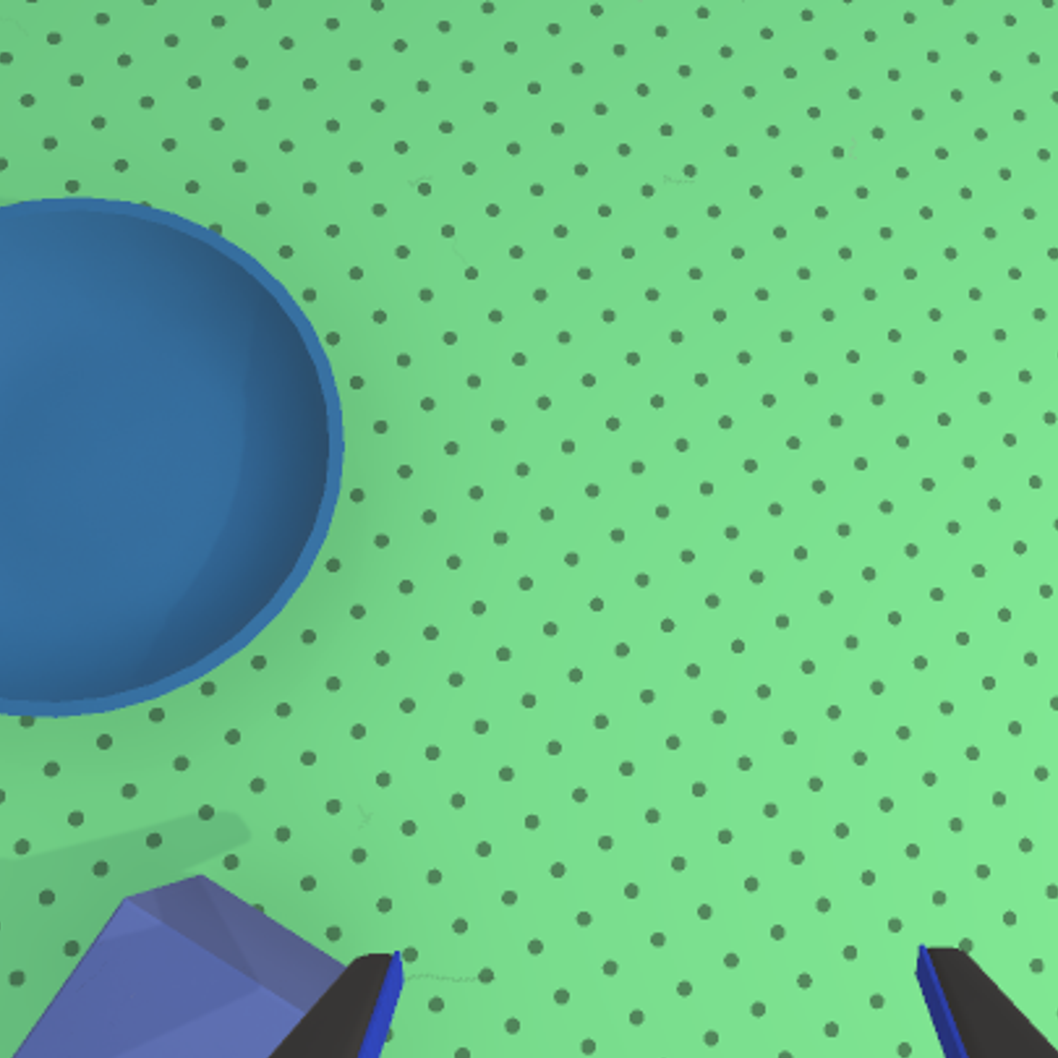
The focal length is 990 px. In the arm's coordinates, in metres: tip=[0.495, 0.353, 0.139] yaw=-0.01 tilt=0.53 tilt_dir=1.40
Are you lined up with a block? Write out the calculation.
Block: at (160, 1030)
Where the gripper would land: (622, 884)
Error right in the picture ~ -0.082 m
Error up in the picture ~ -0.018 m
Picture right, in the arm's axes = (cos(yaw), sin(yaw)) = (cos(-0.01), sin(-0.01)) = (1.000, -0.010)
Picture up, in the arm's axes = (-sin(yaw), cos(yaw)) = (0.010, 1.000)
Move = error right * picture right + error up * picture up = -0.082 * (1.000, -0.010) + (-0.018) * (0.010, 1.000) = (-0.082, -0.017) m
Target = tip + move = (0.495, 0.353) + (-0.082, -0.017) = (0.413, 0.336) m
Distance to move = sqrt((-0.082)**2 + (-0.017)**2) = 0.084 m
Lined up (within 0.02 m)? 0.084 >= 0.02, so no
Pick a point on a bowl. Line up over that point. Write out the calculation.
Bowl: at (69, 455)
Where the gripper would land: (622, 884)
Error right in the picture ~ -0.120 m
Error up in the picture ~ 0.095 m
Picture right, in the arm's axes = (cos(yaw), sin(yaw)) = (cos(-0.01), sin(-0.01)) = (1.000, -0.010)
Picture up, in the arm's axes = (-sin(yaw), cos(yaw)) = (0.010, 1.000)
Move = error right * picture right + error up * picture up = -0.120 * (1.000, -0.010) + 0.095 * (0.010, 1.000) = (-0.119, 0.096) m
Target = tip + move = (0.495, 0.353) + (-0.119, 0.096) = (0.376, 0.449) m
Distance to move = sqrt((-0.119)**2 + 0.096**2) = 0.153 m
Lined up before the move (within 0.02 m)? 0.153 >= 0.02, so no
